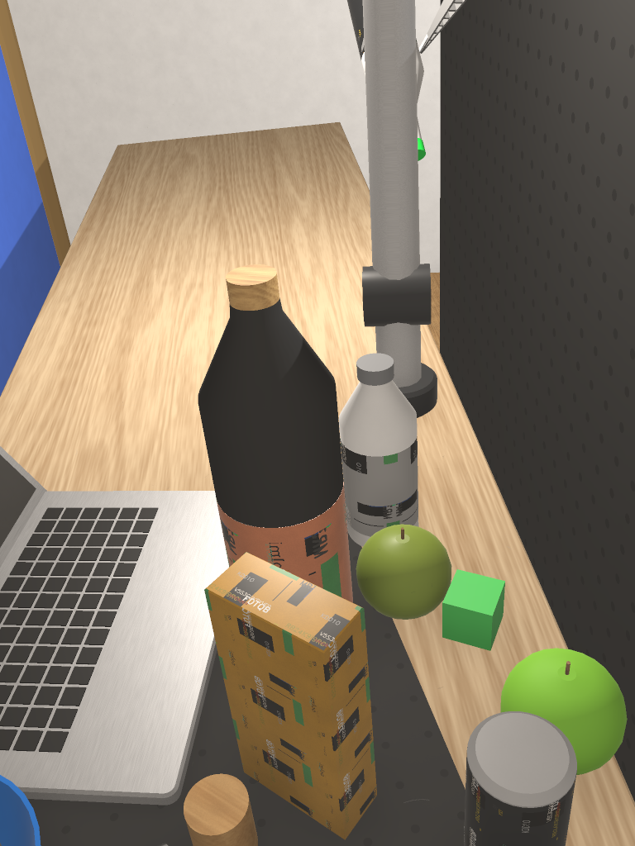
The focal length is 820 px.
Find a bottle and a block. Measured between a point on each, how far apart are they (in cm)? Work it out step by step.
Bottle: at (275, 439), depth ~ 49.0 cm
Block: at (473, 609), depth ~ 61.4 cm
Gap across the image ~ 19.2 cm
Depth gap = 61.4 - 49.0 = 12.4 cm
Distance = sqrt(gap across the image**2 + depth gap**2) = sqrt(19.2**2 + 12.4**2) = 22.9 cm
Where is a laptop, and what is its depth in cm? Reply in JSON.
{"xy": [103, 637], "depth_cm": 65.1}
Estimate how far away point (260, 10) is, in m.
3.000
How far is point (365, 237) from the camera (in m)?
1.366
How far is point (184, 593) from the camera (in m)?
0.686
